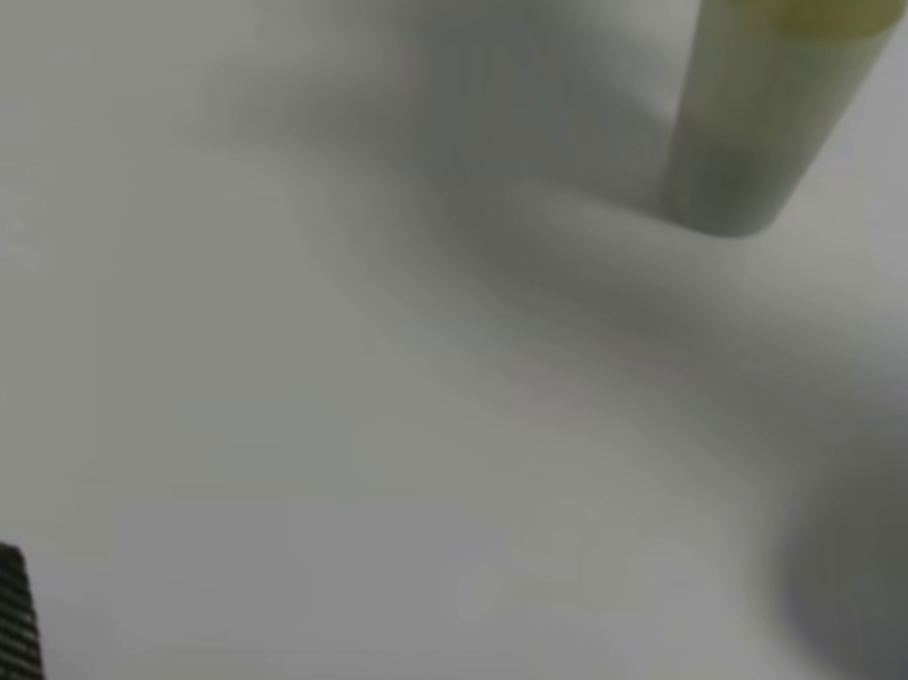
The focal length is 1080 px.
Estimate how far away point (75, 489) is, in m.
0.323
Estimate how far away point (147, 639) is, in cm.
29.4
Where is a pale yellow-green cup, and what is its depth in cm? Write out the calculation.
Pixel: (800, 11)
Endpoints: (690, 63), (851, 97)
Size in the image = sqrt((851 - 690)**2 + (97 - 63)**2) = 165 px
True size ~ 5.1 cm
Depth = focal length * true size / size in the image = 1080 * 5.1 / 165 = 33.4 cm
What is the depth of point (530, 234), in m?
0.400
